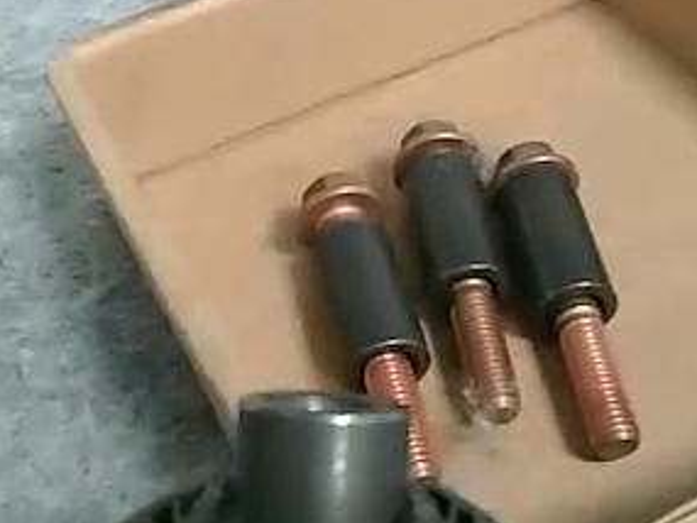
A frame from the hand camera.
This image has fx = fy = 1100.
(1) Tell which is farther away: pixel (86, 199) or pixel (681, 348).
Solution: pixel (86, 199)
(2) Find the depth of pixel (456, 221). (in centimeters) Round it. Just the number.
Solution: 23
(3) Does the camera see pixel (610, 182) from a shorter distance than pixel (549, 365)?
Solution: No.
